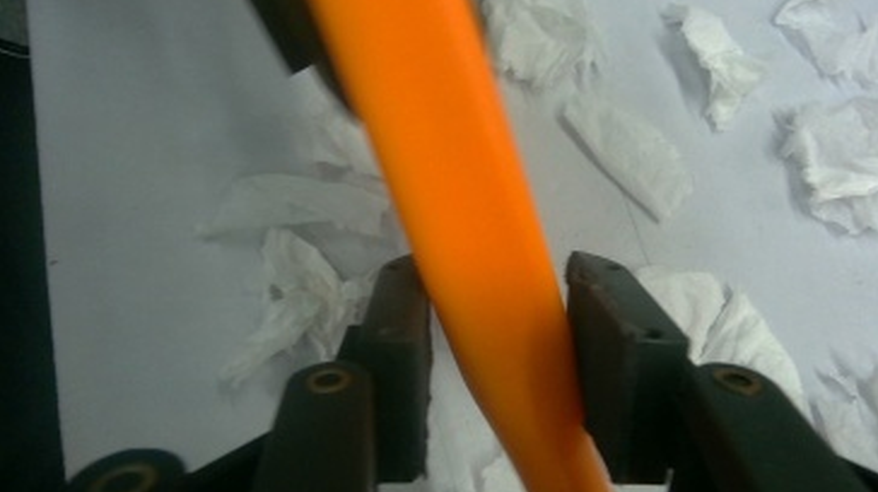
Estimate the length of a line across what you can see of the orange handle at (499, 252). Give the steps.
Real size ≈ 2.1 cm
Edge pixels: (425, 284), (541, 236)
Size in pixels = √((541 − 425)² + (284 − 236)²) = 126 px
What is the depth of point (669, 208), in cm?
20.3
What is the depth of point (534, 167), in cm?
20.1
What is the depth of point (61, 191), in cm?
17.1
